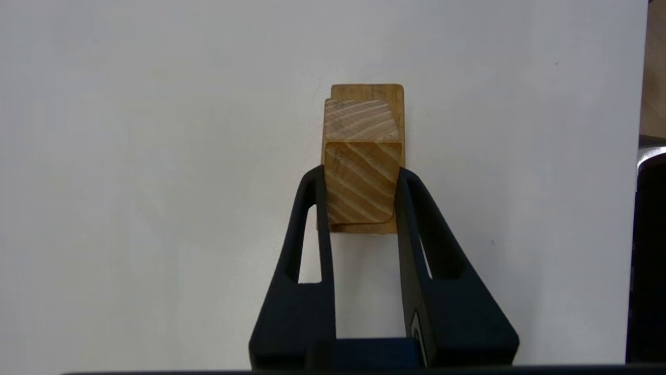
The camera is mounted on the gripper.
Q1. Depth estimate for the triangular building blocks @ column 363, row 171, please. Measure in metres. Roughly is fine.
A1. 0.12 m.

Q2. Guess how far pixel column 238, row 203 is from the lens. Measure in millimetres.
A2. 167 mm.

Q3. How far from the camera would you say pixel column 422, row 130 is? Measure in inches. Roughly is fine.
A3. 7 in.

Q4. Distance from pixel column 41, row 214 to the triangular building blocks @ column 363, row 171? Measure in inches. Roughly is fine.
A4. 7 in.

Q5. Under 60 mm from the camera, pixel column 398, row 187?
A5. No.

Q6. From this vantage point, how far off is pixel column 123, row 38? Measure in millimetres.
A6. 184 mm.

